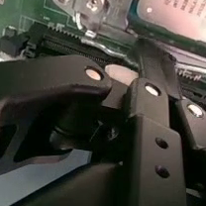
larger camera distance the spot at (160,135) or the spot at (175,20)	The spot at (175,20)
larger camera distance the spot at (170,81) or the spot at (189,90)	The spot at (189,90)
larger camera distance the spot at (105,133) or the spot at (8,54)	The spot at (8,54)
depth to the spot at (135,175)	0.081m
